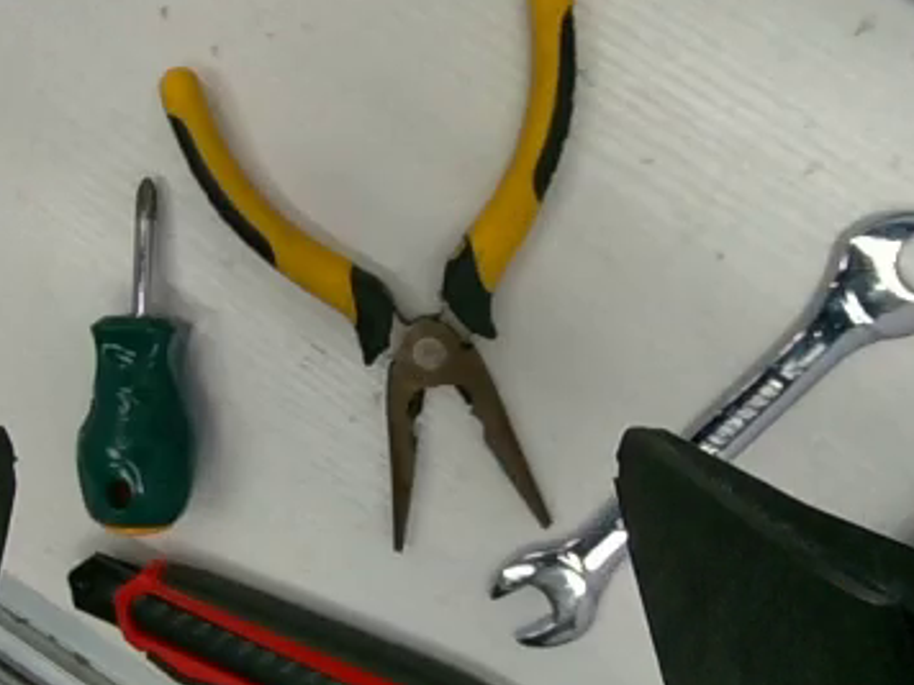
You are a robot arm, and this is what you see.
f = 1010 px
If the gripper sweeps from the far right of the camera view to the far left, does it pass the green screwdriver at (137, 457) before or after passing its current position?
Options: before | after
after
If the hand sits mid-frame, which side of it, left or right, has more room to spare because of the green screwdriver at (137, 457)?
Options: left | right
right
